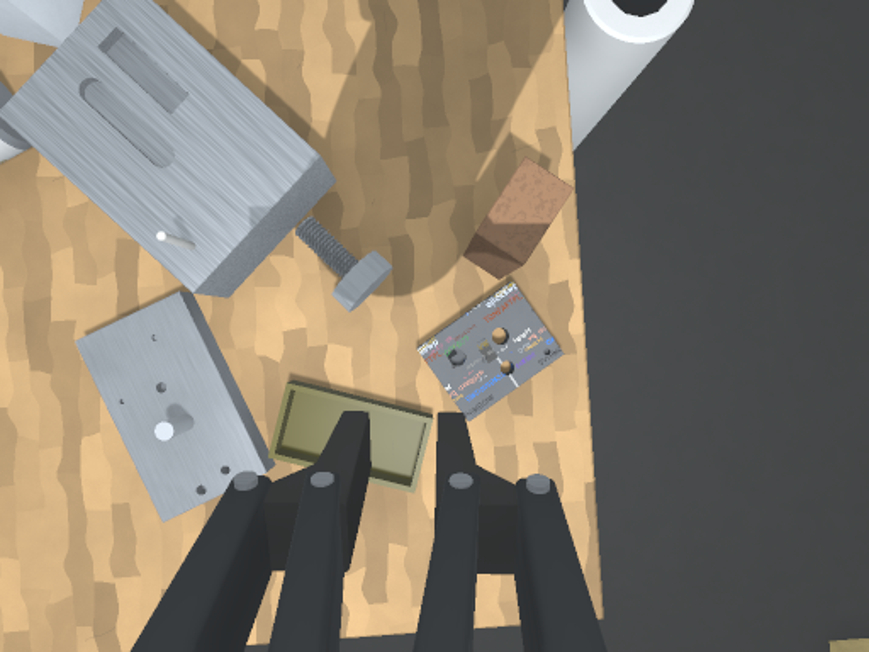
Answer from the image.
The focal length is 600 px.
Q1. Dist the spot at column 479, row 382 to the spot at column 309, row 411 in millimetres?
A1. 137

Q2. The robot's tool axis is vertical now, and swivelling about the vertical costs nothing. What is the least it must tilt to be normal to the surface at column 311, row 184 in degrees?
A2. 90

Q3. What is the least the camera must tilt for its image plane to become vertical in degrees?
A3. 89

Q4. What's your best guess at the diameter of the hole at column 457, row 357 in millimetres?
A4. 13

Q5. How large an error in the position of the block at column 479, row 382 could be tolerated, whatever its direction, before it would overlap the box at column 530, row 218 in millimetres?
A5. 6

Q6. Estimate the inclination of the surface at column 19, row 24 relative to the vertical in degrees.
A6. 0

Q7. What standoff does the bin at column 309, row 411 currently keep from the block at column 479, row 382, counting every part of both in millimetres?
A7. 20

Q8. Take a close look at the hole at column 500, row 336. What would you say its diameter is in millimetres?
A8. 14

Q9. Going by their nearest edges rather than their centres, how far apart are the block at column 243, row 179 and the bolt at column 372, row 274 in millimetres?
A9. 10

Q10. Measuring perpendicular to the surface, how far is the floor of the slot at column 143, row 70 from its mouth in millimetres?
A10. 10

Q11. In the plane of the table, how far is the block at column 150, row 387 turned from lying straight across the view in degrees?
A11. 64

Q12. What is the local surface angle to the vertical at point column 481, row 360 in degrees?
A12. 90

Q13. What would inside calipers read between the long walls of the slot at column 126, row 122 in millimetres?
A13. 17

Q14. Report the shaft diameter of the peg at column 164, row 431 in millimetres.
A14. 13

